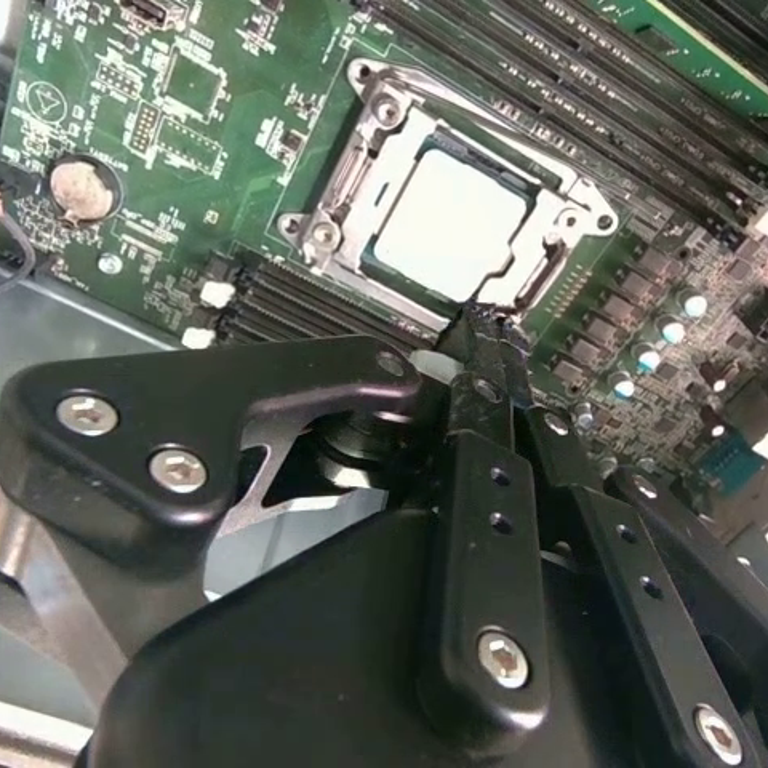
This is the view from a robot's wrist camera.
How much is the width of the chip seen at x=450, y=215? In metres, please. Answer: About 0.041 m across.
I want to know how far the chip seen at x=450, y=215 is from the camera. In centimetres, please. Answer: I'd estimate 21.1 cm.
